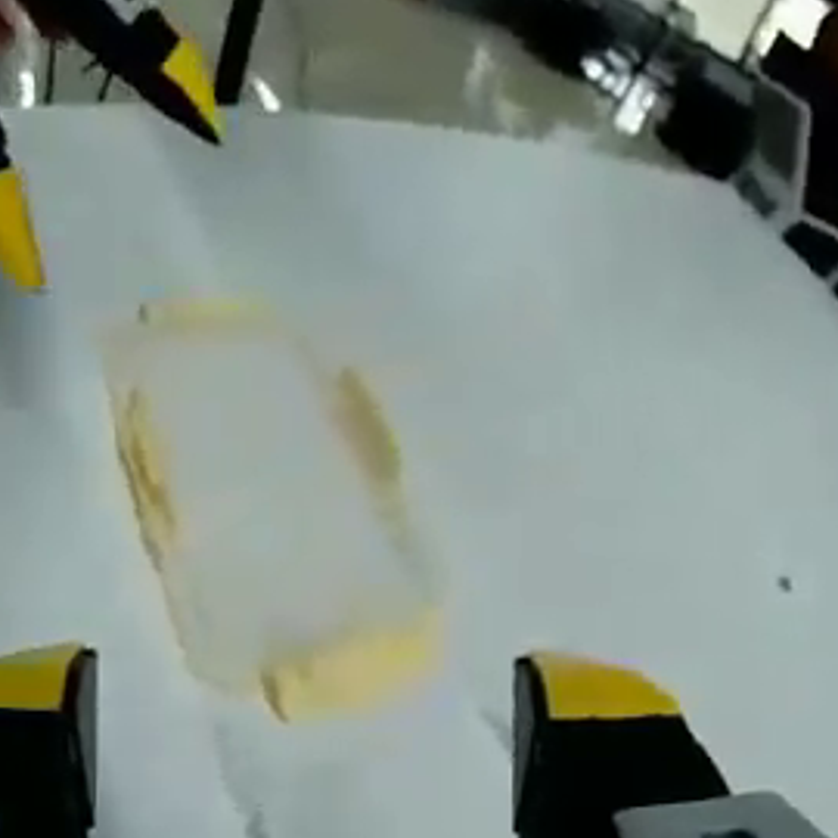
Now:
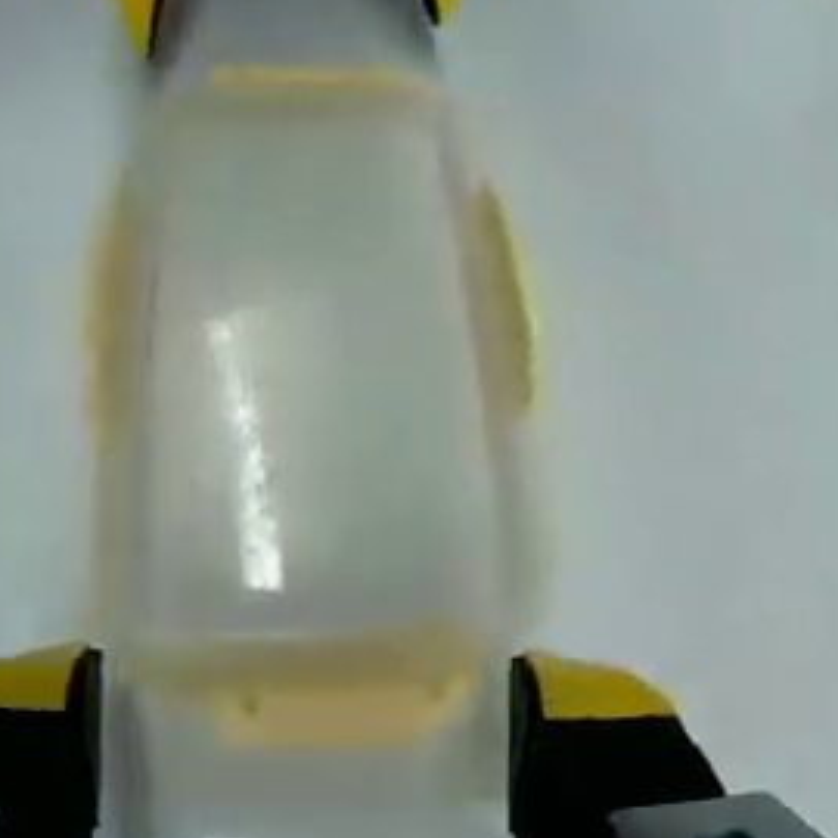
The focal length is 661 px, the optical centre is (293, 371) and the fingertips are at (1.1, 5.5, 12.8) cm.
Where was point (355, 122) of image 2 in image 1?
[236, 336]
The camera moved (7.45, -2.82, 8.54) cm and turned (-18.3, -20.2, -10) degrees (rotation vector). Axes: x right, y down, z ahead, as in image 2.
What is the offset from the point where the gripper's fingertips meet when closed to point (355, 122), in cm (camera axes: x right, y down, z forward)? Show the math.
In image 1: (236, 336)
Lens distortion: small
With the camera's turn undone = (236, 336) rotated by (18.3, 20.2, 10) degrees = (507, 118)
Parallax in x = 507 - 355 = 152 px
Pixels from centre = 507 - 293 = 214 px
Depth = (focal length · move right - pixels from centre · move ahead) / parallax = (661 · 7.45 - 214 · 8.54) / 152 = (4924.45 - 1827.56) / 152 = 3096.89 / 152 = 20.4 cm
Right of the camera ≈ 2.0 cm
Down from the camera ≈ -8.1 cm
Offset = (right, down, depth) - fingertips = (2.0, -8.1, 20.4) - (1.1, 5.5, 12.8) = (0.9, -13.6, 7.6) cm
Is that point where the fingertips would close? no
